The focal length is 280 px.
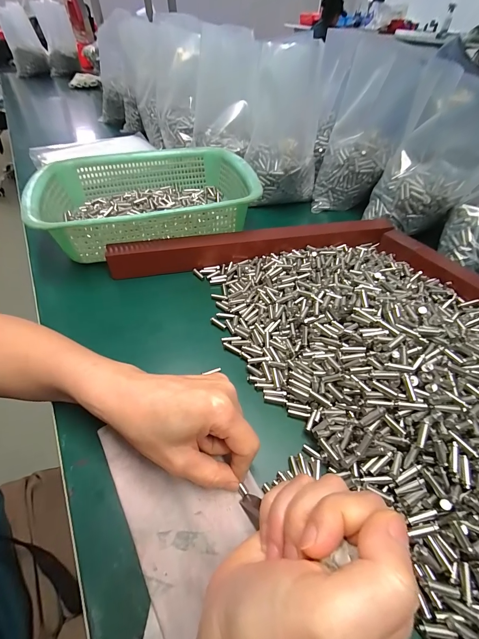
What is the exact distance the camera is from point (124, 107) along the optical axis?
750 mm

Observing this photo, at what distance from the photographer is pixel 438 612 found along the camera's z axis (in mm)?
163

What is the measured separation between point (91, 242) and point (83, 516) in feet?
0.93

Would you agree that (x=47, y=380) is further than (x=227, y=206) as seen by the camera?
No

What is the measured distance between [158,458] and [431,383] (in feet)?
0.67

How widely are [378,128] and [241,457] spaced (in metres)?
0.51

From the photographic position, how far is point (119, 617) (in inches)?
6.33

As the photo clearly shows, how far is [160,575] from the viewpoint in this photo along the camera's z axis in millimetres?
171

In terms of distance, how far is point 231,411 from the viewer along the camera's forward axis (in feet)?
0.58

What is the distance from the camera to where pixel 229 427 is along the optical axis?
0.574 ft

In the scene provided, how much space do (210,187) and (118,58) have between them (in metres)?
0.54

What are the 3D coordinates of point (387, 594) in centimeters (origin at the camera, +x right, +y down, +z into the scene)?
(4.8, 9.0, 9.0)

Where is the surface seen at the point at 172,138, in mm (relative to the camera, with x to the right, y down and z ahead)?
(-144, -391, 595)

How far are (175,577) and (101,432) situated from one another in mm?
113

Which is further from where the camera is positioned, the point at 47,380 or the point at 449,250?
the point at 449,250

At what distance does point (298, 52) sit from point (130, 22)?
493mm

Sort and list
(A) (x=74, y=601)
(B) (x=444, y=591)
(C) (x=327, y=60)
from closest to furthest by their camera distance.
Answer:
(B) (x=444, y=591) → (A) (x=74, y=601) → (C) (x=327, y=60)

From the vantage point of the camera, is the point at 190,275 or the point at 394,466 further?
the point at 190,275

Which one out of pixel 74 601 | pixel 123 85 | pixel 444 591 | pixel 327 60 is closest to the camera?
pixel 444 591

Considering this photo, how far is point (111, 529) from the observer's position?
0.18 meters

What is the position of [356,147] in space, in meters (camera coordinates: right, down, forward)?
(0.189, -0.277, 0.446)

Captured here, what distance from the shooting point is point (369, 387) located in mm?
222

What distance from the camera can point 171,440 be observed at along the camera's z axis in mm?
175
